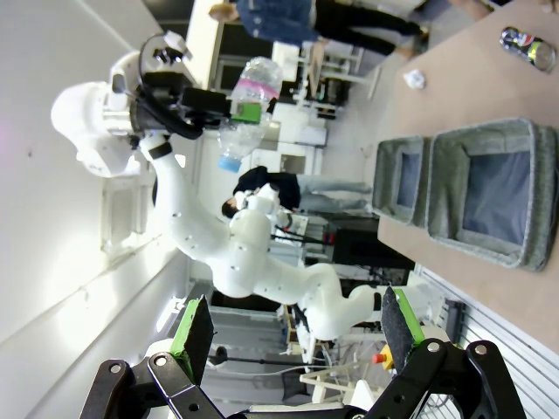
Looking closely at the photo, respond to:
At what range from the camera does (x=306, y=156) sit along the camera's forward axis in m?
6.357

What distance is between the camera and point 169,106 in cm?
41.9

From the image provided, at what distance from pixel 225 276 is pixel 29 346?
167.8 centimetres

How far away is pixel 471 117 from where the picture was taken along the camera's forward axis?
58.8cm

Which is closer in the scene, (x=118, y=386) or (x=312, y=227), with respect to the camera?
(x=118, y=386)

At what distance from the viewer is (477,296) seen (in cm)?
52.6

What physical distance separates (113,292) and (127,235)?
0.653m

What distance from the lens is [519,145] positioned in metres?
0.428

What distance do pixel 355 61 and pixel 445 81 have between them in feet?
13.427

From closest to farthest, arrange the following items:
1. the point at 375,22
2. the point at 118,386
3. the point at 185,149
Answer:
the point at 118,386 → the point at 375,22 → the point at 185,149

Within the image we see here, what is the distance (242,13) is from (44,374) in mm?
3021

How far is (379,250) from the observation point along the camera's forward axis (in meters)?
2.024

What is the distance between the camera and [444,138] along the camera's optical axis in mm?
581

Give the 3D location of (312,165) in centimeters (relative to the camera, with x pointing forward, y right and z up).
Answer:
(640.1, 68.1, 104.9)

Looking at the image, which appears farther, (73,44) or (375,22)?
(375,22)

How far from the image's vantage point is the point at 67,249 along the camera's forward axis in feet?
6.478

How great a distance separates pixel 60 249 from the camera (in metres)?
1.877

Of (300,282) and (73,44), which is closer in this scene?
(300,282)

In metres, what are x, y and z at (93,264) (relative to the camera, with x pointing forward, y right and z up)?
(2.372, -1.546, -0.397)

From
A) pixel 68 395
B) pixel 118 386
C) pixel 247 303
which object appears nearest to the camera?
pixel 118 386

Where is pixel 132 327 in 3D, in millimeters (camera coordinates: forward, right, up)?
(3199, -1633, -1233)

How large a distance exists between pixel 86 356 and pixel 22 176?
1534mm

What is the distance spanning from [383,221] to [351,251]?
98.8 cm
